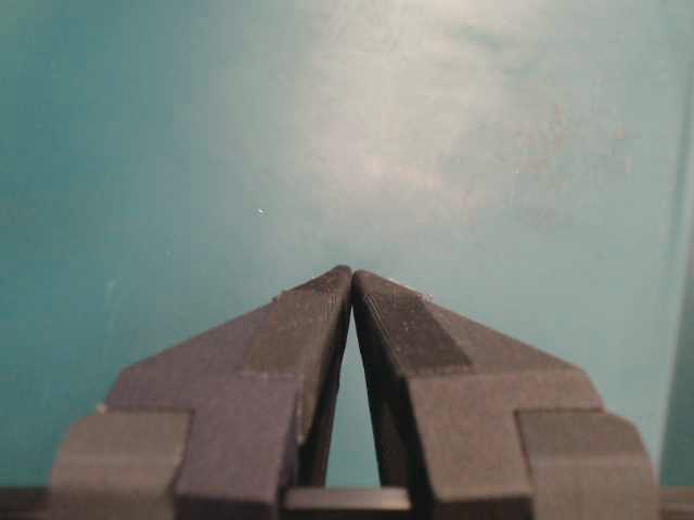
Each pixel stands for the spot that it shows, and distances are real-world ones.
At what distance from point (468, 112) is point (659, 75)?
0.253 feet

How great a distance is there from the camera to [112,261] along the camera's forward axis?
0.644ft

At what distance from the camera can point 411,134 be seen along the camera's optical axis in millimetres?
232

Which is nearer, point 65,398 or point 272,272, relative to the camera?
point 65,398

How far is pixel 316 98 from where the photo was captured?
22.7 cm

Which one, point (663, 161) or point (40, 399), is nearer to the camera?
point (40, 399)

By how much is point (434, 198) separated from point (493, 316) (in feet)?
0.15

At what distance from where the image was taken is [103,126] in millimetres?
211

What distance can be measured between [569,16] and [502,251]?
10.6 centimetres

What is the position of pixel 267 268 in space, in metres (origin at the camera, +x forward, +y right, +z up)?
(0.205, -0.020, -0.004)

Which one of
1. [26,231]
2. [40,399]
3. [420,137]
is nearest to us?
[40,399]

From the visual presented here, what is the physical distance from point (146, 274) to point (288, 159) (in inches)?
2.29

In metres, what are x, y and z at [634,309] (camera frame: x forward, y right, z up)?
(0.205, 0.089, -0.016)

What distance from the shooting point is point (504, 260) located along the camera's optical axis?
21.3cm

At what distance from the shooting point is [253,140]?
0.22 meters

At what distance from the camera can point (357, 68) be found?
233mm

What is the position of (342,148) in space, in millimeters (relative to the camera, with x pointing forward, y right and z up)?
(226, 2, 35)

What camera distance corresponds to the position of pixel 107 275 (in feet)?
0.64

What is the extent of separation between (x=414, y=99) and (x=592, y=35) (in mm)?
79

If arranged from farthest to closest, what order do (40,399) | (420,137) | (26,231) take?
(420,137) > (26,231) > (40,399)

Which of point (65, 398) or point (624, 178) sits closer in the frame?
point (65, 398)

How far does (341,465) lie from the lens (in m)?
0.17

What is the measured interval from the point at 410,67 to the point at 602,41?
0.08 m
